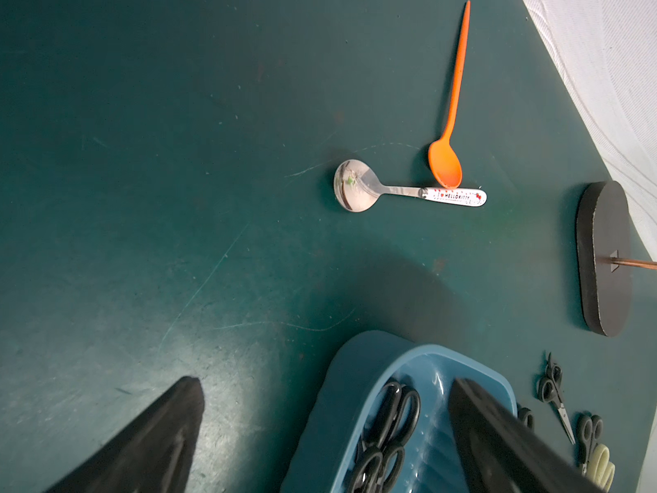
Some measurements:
| point (x=644, y=251) depth estimate | 52 cm. |
| true distance point (x=335, y=36) to point (x=546, y=330) | 41 cm. |
| depth to point (x=343, y=401) | 18 cm. |
| depth to point (x=161, y=244) | 16 cm. |
